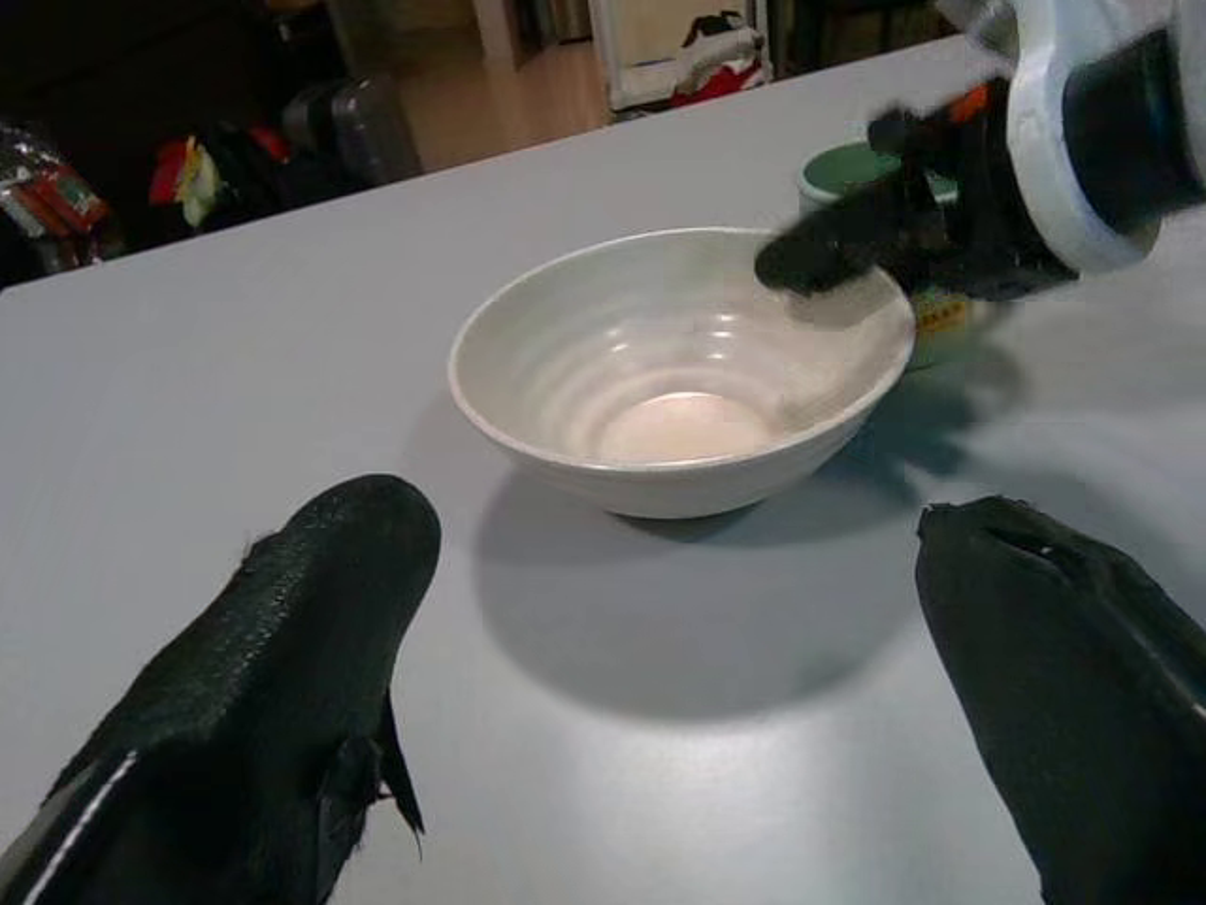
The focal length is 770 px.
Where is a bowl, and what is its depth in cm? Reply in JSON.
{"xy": [679, 368], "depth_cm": 33.2}
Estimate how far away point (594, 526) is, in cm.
29.1
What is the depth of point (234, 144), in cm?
127.3
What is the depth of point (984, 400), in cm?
31.2
